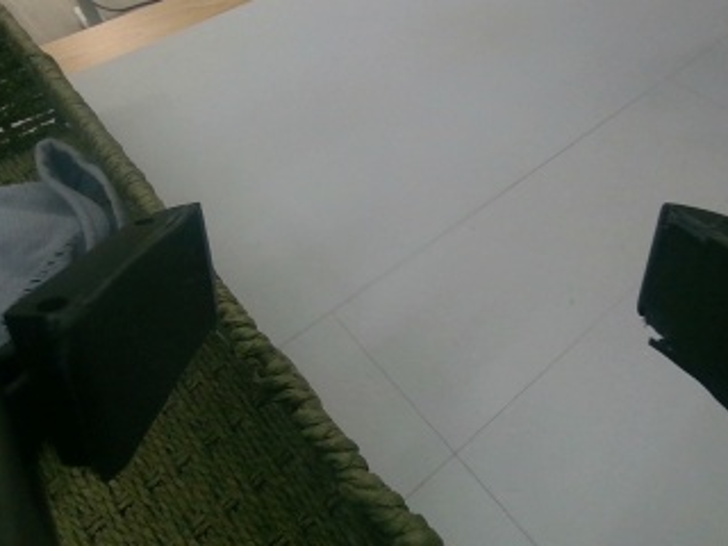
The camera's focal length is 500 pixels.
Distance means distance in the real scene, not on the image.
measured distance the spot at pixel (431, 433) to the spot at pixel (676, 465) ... 107mm.
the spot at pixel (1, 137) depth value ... 333mm.
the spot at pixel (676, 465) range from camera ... 204mm.
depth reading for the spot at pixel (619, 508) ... 196mm.
